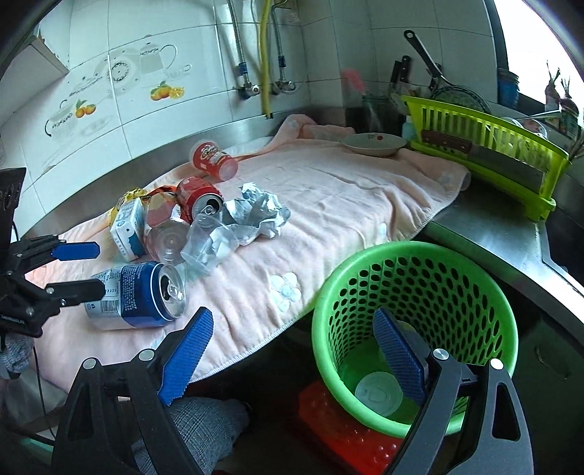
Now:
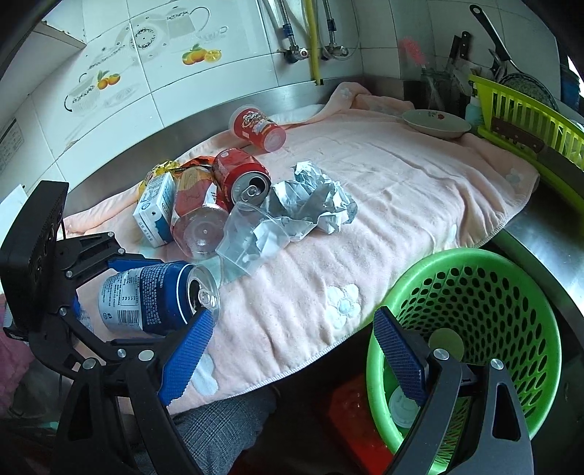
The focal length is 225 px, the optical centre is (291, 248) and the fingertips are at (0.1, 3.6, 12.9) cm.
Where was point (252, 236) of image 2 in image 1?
[209, 240]
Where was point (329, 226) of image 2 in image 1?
[270, 231]
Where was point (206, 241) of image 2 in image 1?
[172, 250]
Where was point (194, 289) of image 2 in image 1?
[164, 283]
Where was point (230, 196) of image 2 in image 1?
[191, 214]
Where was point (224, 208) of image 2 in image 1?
[187, 221]
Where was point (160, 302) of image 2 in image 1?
[137, 292]
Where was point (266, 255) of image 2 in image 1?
[221, 256]
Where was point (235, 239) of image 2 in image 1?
[196, 246]
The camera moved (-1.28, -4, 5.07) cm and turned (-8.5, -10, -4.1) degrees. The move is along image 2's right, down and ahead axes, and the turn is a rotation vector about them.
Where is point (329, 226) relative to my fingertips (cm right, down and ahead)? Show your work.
In image 1: (270, 231)
Lens distortion: small
Without the rotation = (270, 231) rotated by (8.5, 10, 4.1) degrees = (312, 197)
Disparity in y = 197 - 226 = -29 px
Pixels from centre = 197 - 248 = -51 px
Depth = (focal length * move down - pixels from centre * move ahead) / disparity = (225 * (-4) - (-51) * 5.07) / (-29) = (-900 - (-258.57)) / (-29) = -641.43 / (-29) = 22.1 cm
Right of the camera = (x - centre x) * depth / focal length = (329 - 291) * 22.1 / 225 = 3.7 cm
Down from the camera = (y - centre y) * depth / focal length = (226 - 248) * 22.1 / 225 = -2.2 cm
Offset = (right, down, depth) - fingertips = (3.7, -2.2, 22.1) - (0.1, 3.6, 12.9) = (3.6, -5.8, 9.2) cm
Between the fingers? no
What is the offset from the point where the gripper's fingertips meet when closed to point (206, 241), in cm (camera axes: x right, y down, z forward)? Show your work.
In image 1: (172, 250)
Lens distortion: large, but it has little effect on this depth
Without the rotation = (172, 250) rotated by (8.5, 10, 4.1) degrees = (219, 211)
Disparity in y = 211 - 241 = -30 px
Pixels from centre = 211 - 248 = -37 px
Depth = (focal length * move down - pixels from centre * move ahead) / disparity = (225 * (-4) - (-37) * 5.07) / (-30) = (-900 - (-187.59)) / (-30) = -712.41 / (-30) = 23.7 cm
Right of the camera: about -9.5 cm
Down from the camera: about -0.8 cm
Offset = (right, down, depth) - fingertips = (-9.5, -0.8, 23.7) - (0.1, 3.6, 12.9) = (-9.6, -4.4, 10.8) cm
Between the fingers? no
